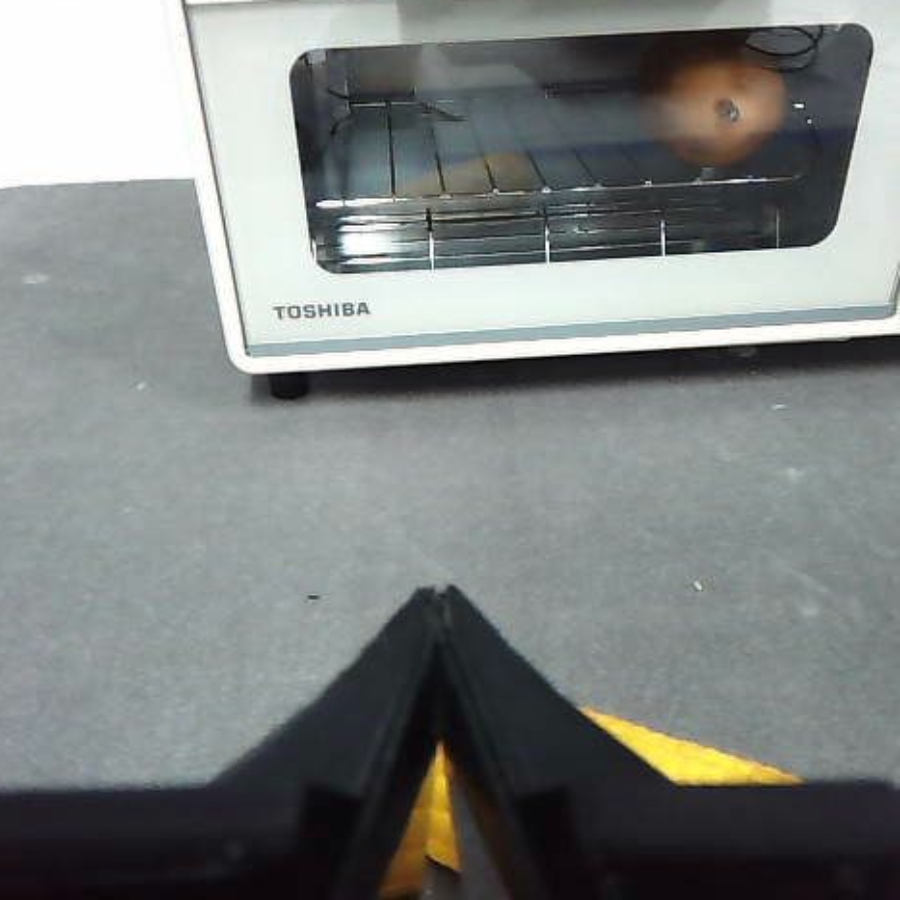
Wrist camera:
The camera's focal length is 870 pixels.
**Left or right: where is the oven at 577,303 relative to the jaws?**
Right

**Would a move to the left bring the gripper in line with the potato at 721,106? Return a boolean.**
False

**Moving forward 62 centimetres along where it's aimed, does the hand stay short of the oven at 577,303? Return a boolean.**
False

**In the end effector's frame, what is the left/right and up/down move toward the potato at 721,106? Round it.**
11 centimetres to the right; 7 centimetres up

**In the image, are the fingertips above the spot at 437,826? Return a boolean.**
True

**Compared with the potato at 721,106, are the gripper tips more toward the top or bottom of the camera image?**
Bottom

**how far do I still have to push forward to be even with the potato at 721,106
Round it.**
Roughly 26 centimetres

